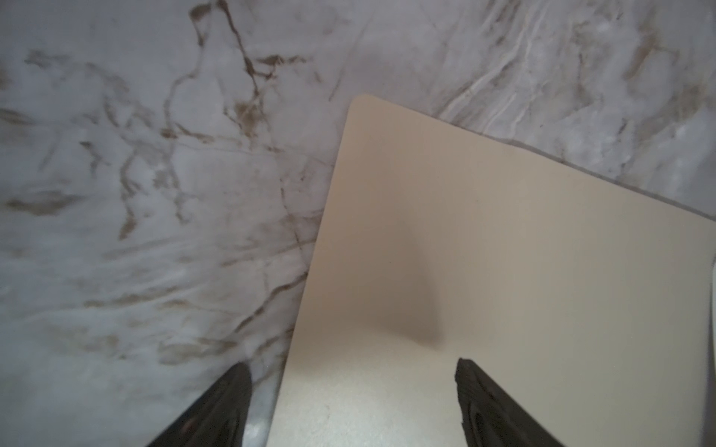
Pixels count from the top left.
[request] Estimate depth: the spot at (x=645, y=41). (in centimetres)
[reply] 11.5 cm
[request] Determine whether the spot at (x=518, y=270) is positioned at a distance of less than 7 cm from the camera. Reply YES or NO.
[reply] NO
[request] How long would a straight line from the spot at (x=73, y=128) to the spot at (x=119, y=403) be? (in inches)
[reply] 3.5 in
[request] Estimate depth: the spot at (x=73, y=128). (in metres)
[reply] 0.081 m
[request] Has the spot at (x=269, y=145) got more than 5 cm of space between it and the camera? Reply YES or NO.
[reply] YES
